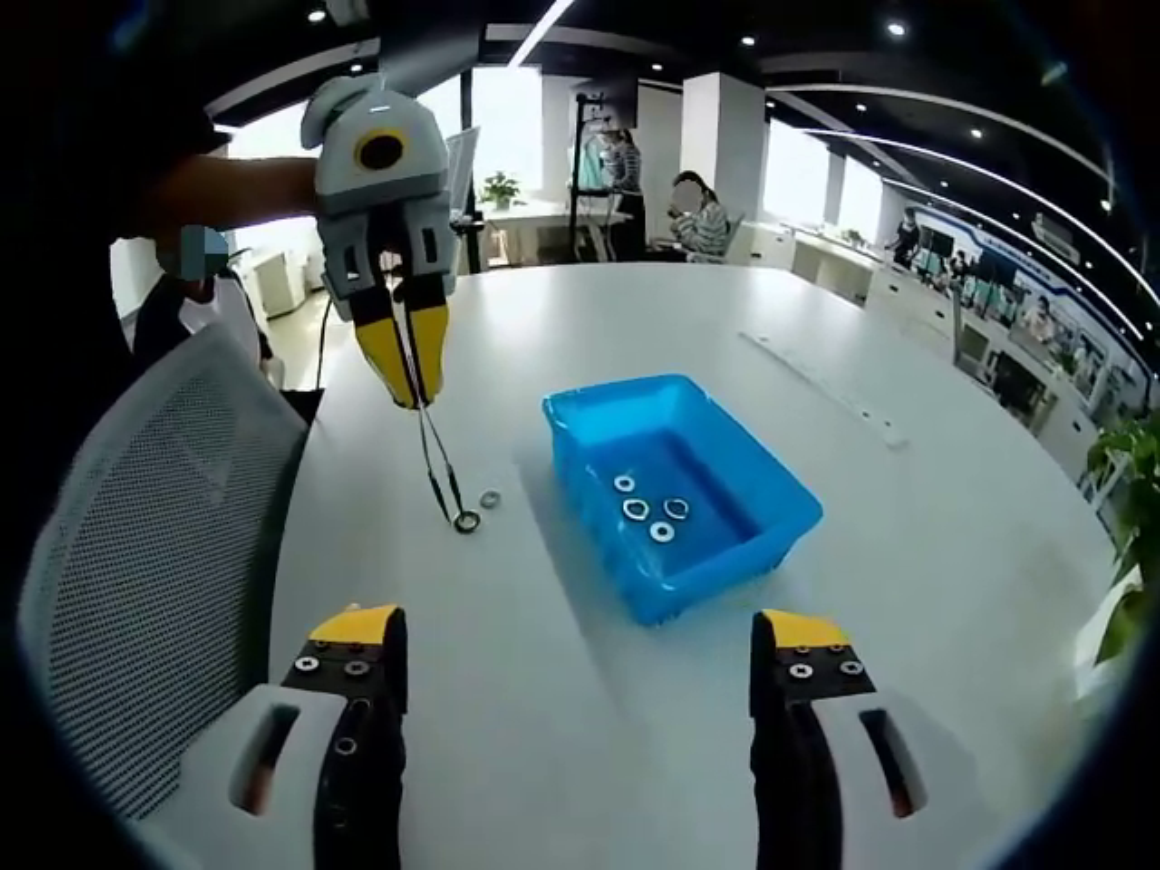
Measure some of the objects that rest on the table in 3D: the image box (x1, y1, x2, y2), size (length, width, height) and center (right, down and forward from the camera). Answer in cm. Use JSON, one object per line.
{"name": "blue plastic tray", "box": [544, 375, 823, 625], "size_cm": [17.3, 12.7, 5.3], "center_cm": [5.9, 3.1, 24.1]}

